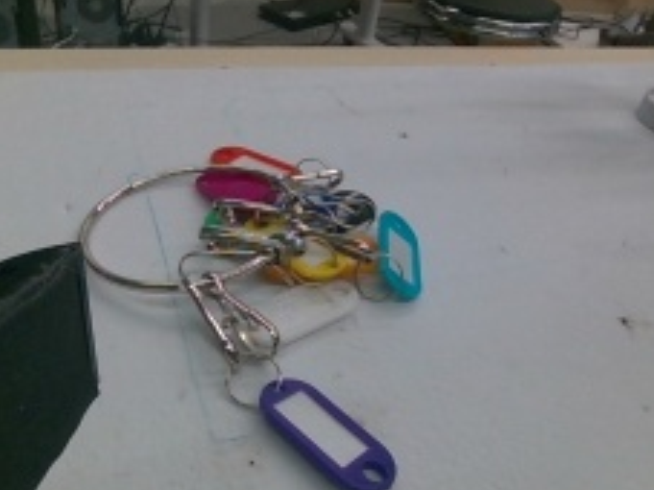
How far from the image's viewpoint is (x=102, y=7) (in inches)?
58.85

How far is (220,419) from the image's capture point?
0.628ft

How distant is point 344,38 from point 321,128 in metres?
1.95

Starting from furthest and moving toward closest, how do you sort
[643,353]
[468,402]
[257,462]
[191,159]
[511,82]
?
[511,82] → [191,159] → [643,353] → [468,402] → [257,462]

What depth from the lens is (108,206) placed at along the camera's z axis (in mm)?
266

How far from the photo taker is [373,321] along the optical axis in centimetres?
23.4

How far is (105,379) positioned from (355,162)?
0.568 ft

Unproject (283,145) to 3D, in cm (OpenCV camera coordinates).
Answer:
(-2.2, -5.2, 32.6)

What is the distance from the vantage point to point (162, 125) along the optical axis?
1.066 ft

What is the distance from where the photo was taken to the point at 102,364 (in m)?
0.20

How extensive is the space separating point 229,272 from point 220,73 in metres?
0.20

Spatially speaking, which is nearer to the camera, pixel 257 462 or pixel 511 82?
pixel 257 462

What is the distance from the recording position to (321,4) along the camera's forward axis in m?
2.39

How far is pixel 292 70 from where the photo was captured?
1.319ft

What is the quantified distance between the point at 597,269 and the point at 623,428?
8.7cm

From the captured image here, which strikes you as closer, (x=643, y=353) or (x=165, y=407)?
(x=165, y=407)

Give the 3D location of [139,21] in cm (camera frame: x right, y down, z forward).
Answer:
(-59.2, -70.7, 196.5)

